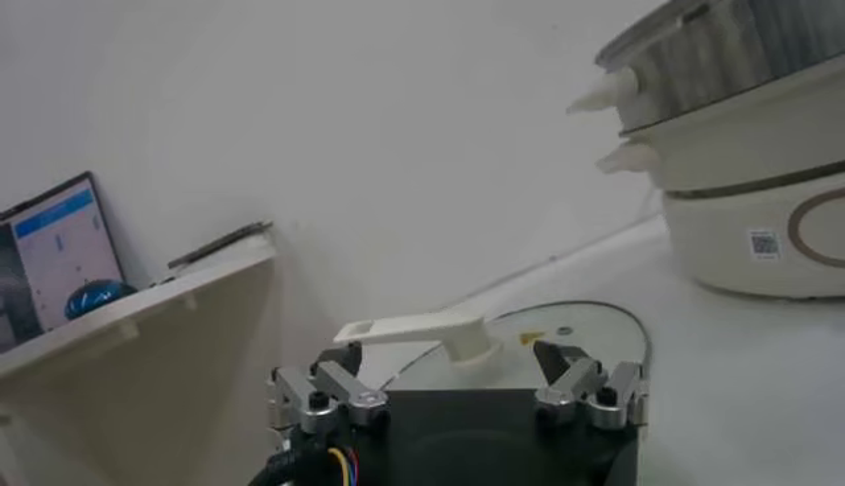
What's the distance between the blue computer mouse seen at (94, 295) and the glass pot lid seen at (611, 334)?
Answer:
That's roughly 53.4 cm.
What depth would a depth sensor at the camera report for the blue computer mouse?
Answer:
It's roughly 47.4 cm from the lens.
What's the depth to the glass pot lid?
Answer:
Around 37.4 cm.
